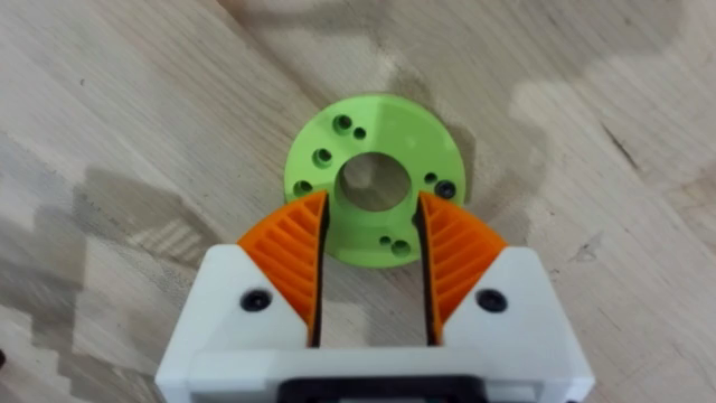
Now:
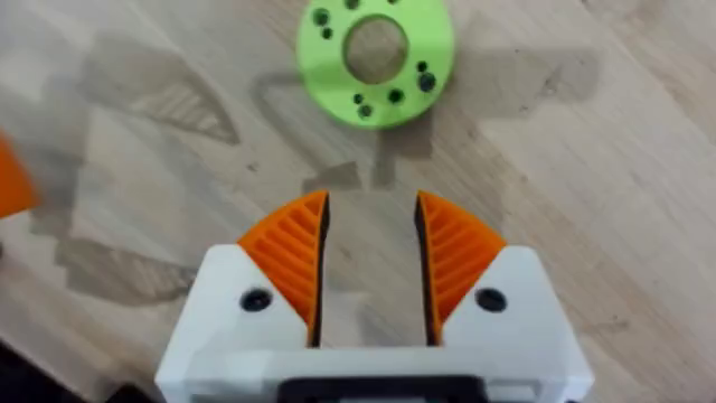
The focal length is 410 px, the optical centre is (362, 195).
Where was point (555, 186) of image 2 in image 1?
[582, 347]
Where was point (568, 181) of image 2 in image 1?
[598, 344]
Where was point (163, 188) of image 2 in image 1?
[163, 317]
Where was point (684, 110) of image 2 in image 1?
out of view
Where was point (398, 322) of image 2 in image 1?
out of view
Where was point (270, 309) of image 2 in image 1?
on the gripper
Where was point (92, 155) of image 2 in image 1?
[89, 281]
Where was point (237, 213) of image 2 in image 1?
hidden
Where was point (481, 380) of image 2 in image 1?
on the gripper
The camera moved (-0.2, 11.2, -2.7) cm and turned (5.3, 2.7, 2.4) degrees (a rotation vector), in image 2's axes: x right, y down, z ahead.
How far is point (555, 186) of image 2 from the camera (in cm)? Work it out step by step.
Match in image 1: (582, 347)
Lens distortion: small
Corrected for the turn = (582, 347) rotated by (-5.3, -2.7, -2.4) degrees = (572, 378)
Shift in y = 378 - 186 = 192 px
Pixels from centre = 378 - 195 = 183 px
Depth = (focal length * move down - pixels from centre * move ahead) / shift = (410 * 11.2 - 183 * (-2.7)) / 192 = (4592 - (-494.1)) / 192 = 5086.1 / 192 = 26.5 cm
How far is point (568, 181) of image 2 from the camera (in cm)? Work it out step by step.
Match in image 1: (598, 344)
Lens distortion: small
Corrected for the turn = (598, 344) rotated by (-5.3, -2.7, -2.4) degrees = (588, 374)
Shift in y = 374 - 181 = 193 px
Pixels from centre = 374 - 195 = 179 px
Depth = (focal length * move down - pixels from centre * move ahead) / shift = (410 * 11.2 - 179 * (-2.7)) / 193 = (4592 - (-483.3)) / 193 = 5075.3 / 193 = 26.3 cm
